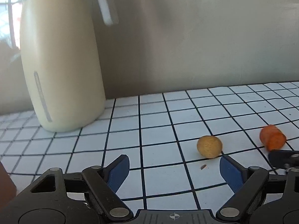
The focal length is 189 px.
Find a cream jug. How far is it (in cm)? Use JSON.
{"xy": [59, 60], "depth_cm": 21.3}
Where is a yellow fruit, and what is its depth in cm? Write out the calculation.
Position in the image: (209, 147)
Endpoints: (196, 147), (222, 147)
Size in pixels = 222 - 196 = 26 px
Actual size ≈ 2.8 cm
Distance = focal length · actual size / size in pixels = 189 · 2.8 / 26 = 20.4 cm
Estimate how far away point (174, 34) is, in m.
0.356
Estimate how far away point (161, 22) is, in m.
0.340
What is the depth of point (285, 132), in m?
0.237
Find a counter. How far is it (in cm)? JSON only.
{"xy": [225, 105], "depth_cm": 31.5}
